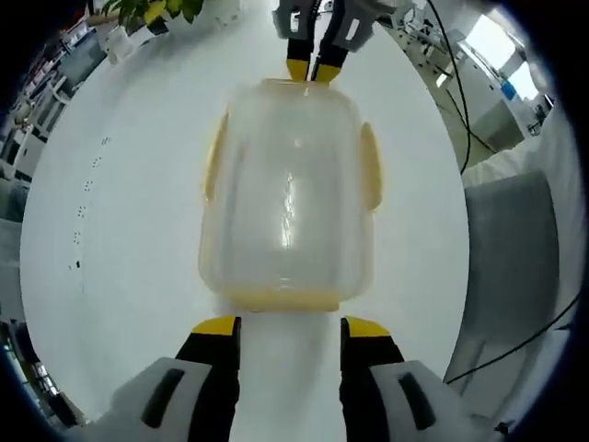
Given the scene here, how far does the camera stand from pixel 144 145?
0.639 feet

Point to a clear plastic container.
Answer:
[286, 199]

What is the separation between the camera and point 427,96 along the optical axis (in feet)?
0.848

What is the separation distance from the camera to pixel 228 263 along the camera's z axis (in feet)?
0.553

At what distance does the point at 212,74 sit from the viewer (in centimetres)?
22.6

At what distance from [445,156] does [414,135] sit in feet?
0.231

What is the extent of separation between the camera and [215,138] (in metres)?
0.200

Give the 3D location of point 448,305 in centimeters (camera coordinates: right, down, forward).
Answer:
(21.5, 10.5, 18.5)

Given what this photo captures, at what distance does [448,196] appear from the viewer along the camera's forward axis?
21.3 centimetres

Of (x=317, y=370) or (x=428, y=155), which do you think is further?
(x=428, y=155)

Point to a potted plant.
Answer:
(152,9)

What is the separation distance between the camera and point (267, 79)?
22.6 cm

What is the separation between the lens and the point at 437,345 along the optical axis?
0.174 meters

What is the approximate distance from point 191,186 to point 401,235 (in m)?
0.240

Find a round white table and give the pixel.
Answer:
(120, 230)

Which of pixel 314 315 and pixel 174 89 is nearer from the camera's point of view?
pixel 314 315

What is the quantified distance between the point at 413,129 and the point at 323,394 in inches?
15.04

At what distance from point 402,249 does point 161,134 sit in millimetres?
338

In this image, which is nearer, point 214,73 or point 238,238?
point 238,238

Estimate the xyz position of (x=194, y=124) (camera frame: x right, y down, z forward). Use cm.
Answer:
(-12.5, -13.4, 20.4)
